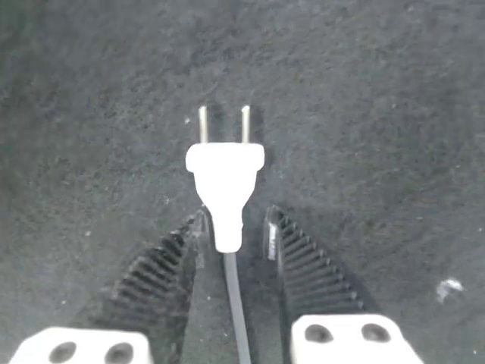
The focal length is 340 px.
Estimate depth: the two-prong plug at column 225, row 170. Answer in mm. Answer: 108 mm
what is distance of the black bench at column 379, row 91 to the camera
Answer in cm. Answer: 11.3 cm
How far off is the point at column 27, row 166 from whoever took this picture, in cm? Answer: 11.4 cm
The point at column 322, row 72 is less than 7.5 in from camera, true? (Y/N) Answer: Y
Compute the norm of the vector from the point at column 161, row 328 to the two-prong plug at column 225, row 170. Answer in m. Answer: 0.048 m
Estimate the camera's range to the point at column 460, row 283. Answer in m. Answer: 0.146 m
